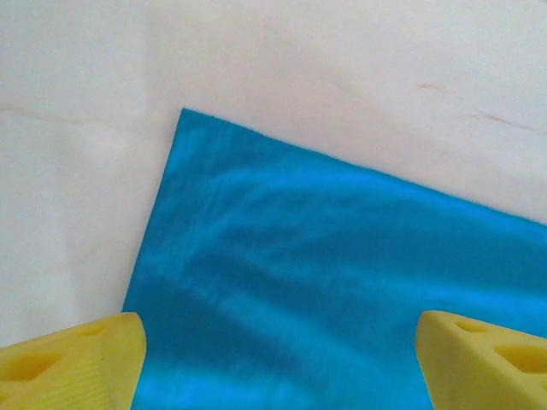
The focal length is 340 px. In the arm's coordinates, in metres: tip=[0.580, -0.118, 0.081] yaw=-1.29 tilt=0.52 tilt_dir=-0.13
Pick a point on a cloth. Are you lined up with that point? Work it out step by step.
Cloth: pixel (291, 265)
Where the gripper would land: (250, 285)
Offset right in the image ~ 0.019 m
Offset up in the image ~ 0.008 m
Image right, in the arm's axes = (cos(yaw), sin(yaw)) = (cos(-1.29), sin(-1.29)) = (0.277, -0.961)
Image up, in the arm's axes = (-sin(yaw), cos(yaw)) = (0.961, 0.277)
Move = offset right * image right + offset up * image up = 0.019 * (0.277, -0.961) + 0.008 * (0.961, 0.277) = (0.013, -0.016) m
Goal = tip + move = (0.580, -0.118) + (0.013, -0.016) = (0.593, -0.134) m
Length of the move = sqrt(0.013**2 + (-0.016)**2) = 0.021 m
Lined up (within 0.02 m)? 0.021 >= 0.02, so no
